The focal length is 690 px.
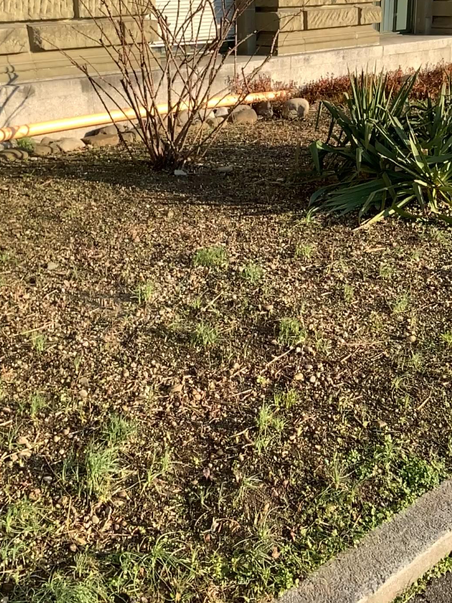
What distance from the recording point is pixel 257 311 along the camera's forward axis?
3212mm

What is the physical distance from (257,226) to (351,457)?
2174 millimetres

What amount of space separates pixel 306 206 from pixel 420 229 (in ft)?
2.57

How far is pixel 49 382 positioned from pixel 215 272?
3.99 ft

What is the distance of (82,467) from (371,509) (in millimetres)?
890

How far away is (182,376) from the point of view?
8.95 ft

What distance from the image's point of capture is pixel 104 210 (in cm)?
450

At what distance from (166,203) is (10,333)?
1873mm

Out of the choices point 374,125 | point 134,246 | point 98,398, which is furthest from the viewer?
point 374,125

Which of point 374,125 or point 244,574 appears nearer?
point 244,574

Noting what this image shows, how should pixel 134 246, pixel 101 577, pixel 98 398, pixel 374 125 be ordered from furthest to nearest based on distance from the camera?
pixel 374 125 > pixel 134 246 > pixel 98 398 > pixel 101 577

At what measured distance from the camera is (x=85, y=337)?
3.00m

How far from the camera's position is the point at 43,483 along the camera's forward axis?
2141 mm

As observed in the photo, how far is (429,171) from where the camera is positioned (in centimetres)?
446

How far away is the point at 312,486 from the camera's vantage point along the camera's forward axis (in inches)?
84.0

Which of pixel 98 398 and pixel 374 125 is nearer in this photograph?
pixel 98 398

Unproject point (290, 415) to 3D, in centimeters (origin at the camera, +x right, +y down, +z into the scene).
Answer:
(23, 40, 248)

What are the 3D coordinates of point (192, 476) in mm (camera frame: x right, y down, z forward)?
(-102, 536, 2176)

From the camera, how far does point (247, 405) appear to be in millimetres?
2540

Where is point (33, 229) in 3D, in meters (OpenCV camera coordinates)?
(-1.15, -0.43, 4.15)

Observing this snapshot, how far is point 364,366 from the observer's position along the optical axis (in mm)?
2768

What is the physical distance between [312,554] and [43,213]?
10.3ft

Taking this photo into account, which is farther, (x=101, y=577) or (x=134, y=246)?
(x=134, y=246)
